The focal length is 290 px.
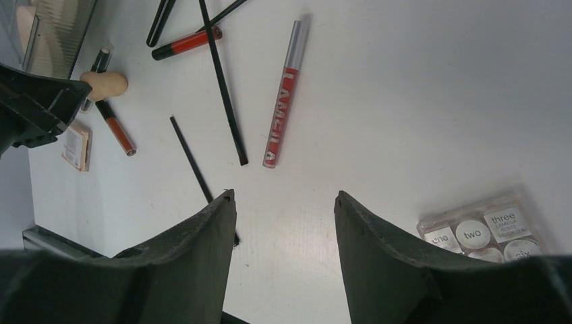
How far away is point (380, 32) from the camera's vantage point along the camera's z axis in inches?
8.75

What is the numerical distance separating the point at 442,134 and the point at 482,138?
0.98 inches

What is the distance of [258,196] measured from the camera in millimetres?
300

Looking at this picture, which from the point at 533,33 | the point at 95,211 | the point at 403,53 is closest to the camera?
the point at 533,33

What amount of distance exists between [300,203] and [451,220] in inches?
4.96

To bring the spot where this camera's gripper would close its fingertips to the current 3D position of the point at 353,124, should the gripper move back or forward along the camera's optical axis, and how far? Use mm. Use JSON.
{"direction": "forward", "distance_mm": 91}

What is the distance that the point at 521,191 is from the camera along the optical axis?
0.187 metres

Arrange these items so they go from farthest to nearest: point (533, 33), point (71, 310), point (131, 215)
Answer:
point (131, 215), point (533, 33), point (71, 310)

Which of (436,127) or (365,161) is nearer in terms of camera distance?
(436,127)

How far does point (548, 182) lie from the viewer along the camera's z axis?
0.590 ft

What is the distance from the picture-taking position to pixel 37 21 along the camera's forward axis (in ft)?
0.987

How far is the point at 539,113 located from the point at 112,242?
54.6 centimetres

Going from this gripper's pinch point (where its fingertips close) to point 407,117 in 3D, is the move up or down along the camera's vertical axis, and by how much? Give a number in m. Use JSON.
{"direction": "up", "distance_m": 0.050}

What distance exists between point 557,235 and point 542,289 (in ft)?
0.671

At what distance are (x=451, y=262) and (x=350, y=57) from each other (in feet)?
0.672

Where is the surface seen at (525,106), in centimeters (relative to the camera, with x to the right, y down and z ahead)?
(15.0, -3.5, 18.2)

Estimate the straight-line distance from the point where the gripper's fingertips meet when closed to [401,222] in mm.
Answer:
124

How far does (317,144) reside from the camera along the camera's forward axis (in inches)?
10.23

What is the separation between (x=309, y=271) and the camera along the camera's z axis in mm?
277

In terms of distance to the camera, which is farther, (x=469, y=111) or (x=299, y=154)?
(x=299, y=154)

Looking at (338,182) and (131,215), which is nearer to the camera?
(338,182)

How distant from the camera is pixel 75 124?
48.0 centimetres

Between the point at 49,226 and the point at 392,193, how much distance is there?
2.233 ft

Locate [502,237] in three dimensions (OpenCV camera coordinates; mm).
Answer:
(139, 49, 186)

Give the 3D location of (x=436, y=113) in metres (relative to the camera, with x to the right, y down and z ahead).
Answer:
(0.106, -0.035, 0.209)

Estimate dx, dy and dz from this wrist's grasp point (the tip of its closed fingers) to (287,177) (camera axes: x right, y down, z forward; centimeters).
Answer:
(0.0, -0.2, 13.0)

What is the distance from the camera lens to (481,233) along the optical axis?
19.2 cm
